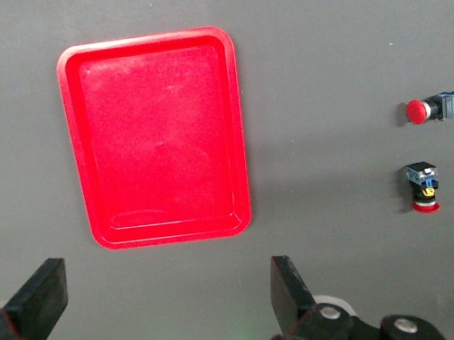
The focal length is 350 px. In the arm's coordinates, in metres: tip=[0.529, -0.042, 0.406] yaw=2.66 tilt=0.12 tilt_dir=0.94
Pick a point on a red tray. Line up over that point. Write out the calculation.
Red tray: at (151, 100)
Spot straight below the gripper: (189, 134)
Error right in the image ~ -0.060 m
Error up in the image ~ 0.056 m
Image right, in the arm's axes = (cos(yaw), sin(yaw)) = (cos(2.66), sin(2.66)) = (-0.886, 0.463)
Image up, in the arm's axes = (-sin(yaw), cos(yaw)) = (-0.463, -0.886)
Move = error right * image right + error up * image up = -0.060 * (-0.886, 0.463) + 0.056 * (-0.463, -0.886) = (0.027, -0.077) m
New position = tip + move = (0.529, -0.042) + (0.027, -0.077) = (0.556, -0.119) m
Distance to move = sqrt(0.027**2 + (-0.077)**2) = 0.082 m
Lined up before the move (within 0.02 m)? 0.082 >= 0.02, so no
